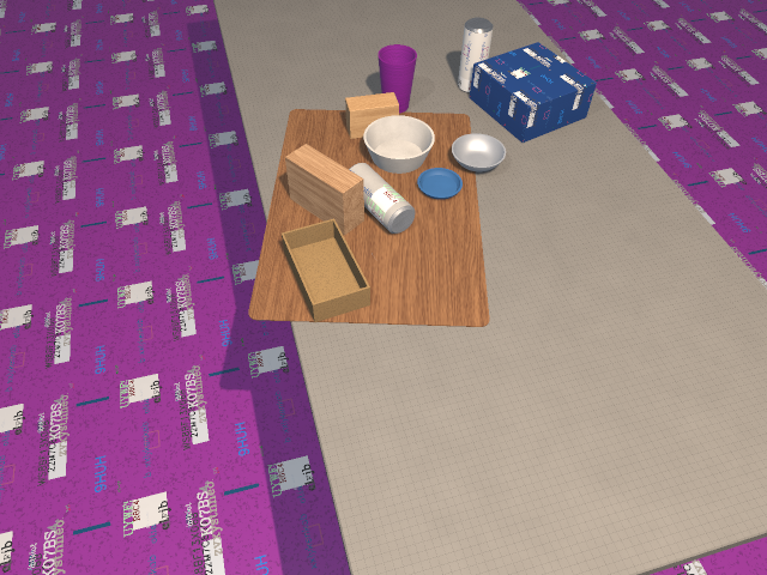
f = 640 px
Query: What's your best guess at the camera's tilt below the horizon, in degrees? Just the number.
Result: 50
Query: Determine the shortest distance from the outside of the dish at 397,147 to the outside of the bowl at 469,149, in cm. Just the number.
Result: 3.4
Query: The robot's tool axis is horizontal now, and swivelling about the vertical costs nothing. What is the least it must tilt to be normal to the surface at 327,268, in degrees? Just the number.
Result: 90
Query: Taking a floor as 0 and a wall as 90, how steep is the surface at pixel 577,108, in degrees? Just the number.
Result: 90
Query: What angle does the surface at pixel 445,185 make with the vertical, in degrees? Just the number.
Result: 90
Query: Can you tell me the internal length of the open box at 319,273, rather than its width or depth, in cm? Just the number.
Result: 14.3
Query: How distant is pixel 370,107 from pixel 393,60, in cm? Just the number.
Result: 13.1
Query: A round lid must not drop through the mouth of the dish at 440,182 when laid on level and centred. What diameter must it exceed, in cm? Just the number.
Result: 6.9
